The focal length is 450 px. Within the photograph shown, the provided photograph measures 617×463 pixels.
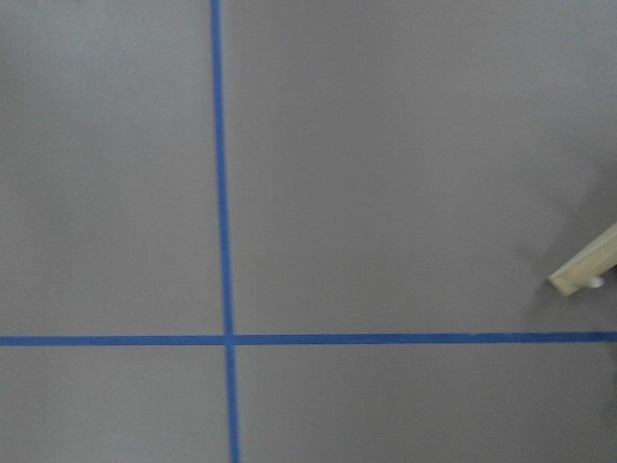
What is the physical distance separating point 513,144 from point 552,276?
12.6cm

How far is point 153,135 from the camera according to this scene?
457mm

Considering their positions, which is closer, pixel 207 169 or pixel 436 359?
pixel 436 359

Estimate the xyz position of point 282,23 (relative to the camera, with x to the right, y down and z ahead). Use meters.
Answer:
(-0.026, -0.210, 0.448)

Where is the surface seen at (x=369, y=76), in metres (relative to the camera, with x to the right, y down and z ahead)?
(0.059, -0.153, 0.437)

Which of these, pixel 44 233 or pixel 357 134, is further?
pixel 44 233

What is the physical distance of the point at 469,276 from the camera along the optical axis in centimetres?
41.9

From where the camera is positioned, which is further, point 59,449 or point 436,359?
point 59,449

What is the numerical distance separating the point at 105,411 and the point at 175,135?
28.7cm

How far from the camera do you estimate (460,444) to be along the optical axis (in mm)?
413

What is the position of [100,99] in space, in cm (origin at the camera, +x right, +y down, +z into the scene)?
(-21.6, -13.9, 46.4)

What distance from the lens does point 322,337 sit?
431 mm

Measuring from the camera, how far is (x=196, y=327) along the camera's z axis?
1.458 feet

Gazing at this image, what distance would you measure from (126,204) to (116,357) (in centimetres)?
15.5

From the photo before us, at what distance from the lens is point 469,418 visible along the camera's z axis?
1.357 ft

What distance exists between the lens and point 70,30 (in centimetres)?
47.0

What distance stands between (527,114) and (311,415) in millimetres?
350

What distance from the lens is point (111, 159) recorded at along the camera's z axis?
461 mm

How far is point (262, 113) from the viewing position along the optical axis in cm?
44.6

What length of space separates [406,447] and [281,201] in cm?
26.1

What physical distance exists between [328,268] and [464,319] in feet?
0.443
